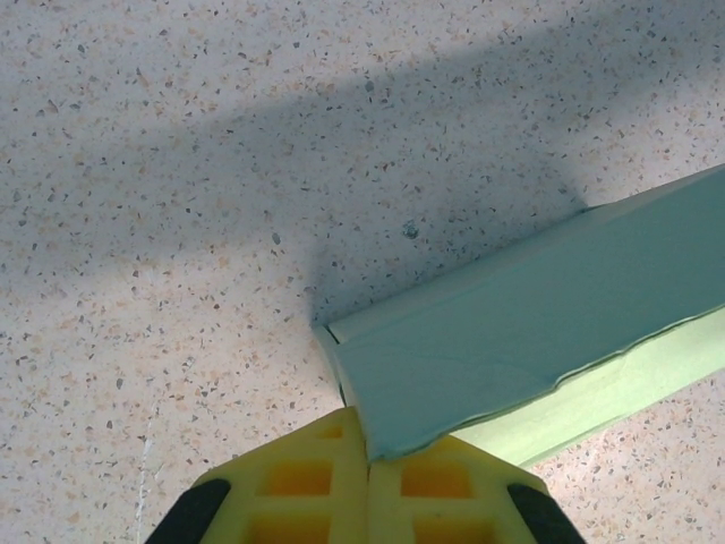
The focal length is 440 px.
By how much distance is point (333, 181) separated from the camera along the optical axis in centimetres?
20.8

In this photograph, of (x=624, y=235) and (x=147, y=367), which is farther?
(x=147, y=367)

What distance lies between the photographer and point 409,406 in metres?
0.078

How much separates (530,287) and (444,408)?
0.122 feet

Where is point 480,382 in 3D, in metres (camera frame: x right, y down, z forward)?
(0.022, 0.020, 0.081)

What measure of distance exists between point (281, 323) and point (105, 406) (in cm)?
8.6

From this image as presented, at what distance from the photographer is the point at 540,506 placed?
5.7 centimetres

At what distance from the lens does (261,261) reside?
204mm

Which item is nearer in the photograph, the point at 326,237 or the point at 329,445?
the point at 329,445

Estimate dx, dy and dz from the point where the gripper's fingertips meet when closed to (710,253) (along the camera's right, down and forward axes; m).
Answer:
(0.073, -0.038, 0.000)

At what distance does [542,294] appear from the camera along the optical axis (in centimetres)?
9.6

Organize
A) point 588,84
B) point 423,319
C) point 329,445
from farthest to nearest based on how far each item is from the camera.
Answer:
1. point 588,84
2. point 423,319
3. point 329,445

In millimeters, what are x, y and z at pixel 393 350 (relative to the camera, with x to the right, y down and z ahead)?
(6, 16, 91)

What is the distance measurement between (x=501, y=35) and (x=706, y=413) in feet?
0.737

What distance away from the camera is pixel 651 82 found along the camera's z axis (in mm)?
230

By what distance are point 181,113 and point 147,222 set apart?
52 millimetres

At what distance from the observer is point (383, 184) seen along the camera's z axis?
0.694 feet

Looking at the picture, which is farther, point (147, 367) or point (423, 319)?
point (147, 367)

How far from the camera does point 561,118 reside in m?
0.223

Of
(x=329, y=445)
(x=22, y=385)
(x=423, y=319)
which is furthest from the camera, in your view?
(x=22, y=385)

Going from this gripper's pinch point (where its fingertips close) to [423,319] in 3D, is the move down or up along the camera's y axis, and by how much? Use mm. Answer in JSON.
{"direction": "up", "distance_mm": 24}

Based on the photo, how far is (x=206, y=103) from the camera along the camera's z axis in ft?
0.661

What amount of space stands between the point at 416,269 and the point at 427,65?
0.328 ft

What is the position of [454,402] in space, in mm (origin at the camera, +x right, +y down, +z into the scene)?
(16, 23, 78)

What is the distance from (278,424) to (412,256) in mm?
101

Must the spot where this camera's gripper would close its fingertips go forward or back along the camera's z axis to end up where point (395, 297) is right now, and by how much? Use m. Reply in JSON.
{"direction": "forward", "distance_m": 0.118}

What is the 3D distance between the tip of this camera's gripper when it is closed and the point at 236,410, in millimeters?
128
